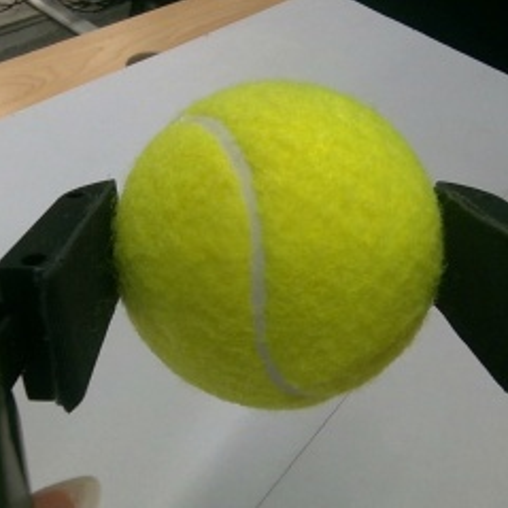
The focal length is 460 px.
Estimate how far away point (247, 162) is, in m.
0.078
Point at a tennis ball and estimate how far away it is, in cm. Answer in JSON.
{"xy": [277, 247], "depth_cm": 7.7}
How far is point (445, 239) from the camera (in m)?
0.097
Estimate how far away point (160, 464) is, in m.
0.199
